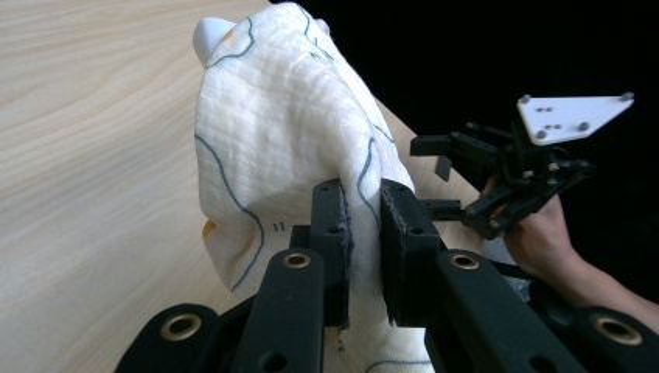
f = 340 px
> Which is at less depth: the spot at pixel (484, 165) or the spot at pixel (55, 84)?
The spot at pixel (55, 84).
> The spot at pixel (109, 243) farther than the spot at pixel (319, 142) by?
8.6 centimeters.
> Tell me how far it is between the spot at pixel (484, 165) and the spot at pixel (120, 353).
32.4 centimeters.
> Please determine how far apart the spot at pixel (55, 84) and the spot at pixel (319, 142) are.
22.7 centimeters.
